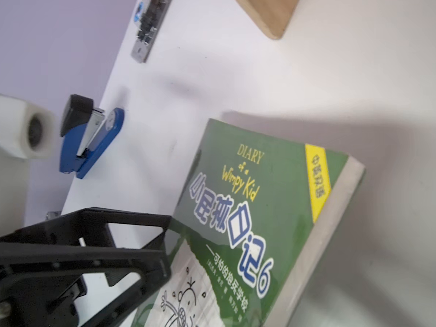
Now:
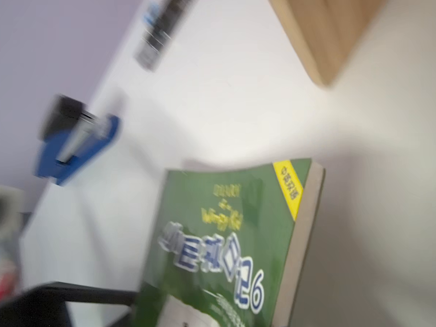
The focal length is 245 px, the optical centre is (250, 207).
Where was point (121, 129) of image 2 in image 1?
[126, 119]
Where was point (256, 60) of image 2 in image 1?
[226, 31]
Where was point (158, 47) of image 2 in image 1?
[148, 40]
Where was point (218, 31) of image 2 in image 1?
[195, 14]
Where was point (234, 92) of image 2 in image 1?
[210, 63]
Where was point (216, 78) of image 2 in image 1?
[196, 55]
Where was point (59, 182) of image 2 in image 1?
[79, 175]
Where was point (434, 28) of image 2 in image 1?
out of view
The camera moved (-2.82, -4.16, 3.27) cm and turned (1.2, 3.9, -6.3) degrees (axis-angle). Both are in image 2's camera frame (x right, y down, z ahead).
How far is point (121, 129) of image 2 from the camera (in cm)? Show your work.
Match in image 1: (126, 119)
Lens distortion: small, but non-square pixels can throw off triangulation
Depth: about 34.3 cm
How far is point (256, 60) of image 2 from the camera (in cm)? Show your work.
Match in image 1: (226, 31)
Lens distortion: small, but non-square pixels can throw off triangulation
Depth: about 20.9 cm
